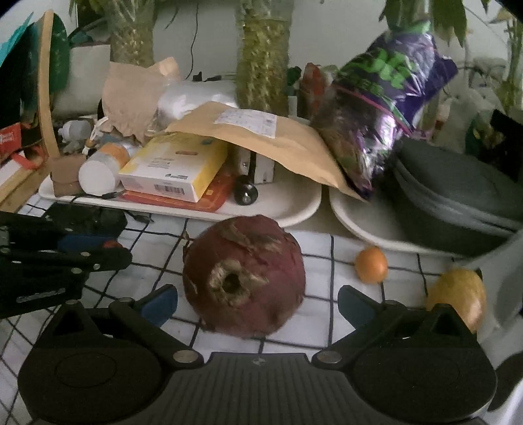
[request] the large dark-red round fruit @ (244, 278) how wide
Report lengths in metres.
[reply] 0.069 metres
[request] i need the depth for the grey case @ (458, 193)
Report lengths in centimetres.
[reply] 15.4 centimetres
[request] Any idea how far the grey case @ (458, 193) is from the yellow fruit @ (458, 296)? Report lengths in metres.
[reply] 0.086 metres
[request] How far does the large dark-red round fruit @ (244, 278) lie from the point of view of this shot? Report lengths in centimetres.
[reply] 11.6 centimetres
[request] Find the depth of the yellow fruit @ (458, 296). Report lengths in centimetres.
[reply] 12.5 centimetres
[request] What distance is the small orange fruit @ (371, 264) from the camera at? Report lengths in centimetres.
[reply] 17.6 centimetres
